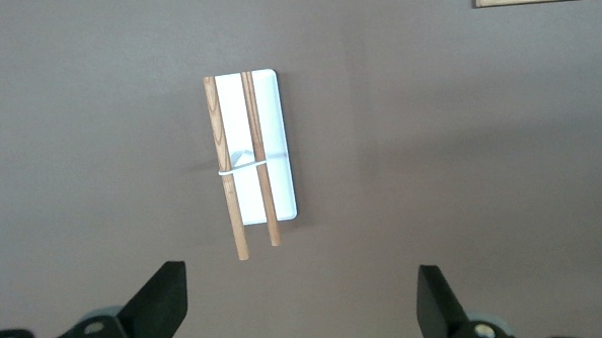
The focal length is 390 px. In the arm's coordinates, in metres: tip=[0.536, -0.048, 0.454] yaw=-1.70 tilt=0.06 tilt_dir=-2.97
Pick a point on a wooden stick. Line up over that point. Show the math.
Wooden stick: pixel (210, 83)
Where the gripper would land: (315, 136)
Error right in the image ≈ -0.124 m
Error up in the image ≈ 0.087 m
Image right, in the arm's axes = (cos(yaw), sin(yaw)) = (cos(-1.70), sin(-1.70)) = (-0.129, -0.992)
Image up, in the arm's axes = (-sin(yaw), cos(yaw)) = (0.992, -0.129)
Move = error right × image right + error up × image up = -0.124 × (-0.129, -0.992) + 0.087 × (0.992, -0.129) = (0.102, 0.112) m
New position = tip + move = (0.536, -0.048) + (0.102, 0.112) = (0.638, 0.064) m
Distance to move = √(0.102² + 0.112²) = 0.151 m
Lined up already (within 0.02 m)? 0.151 ≥ 0.02, so no
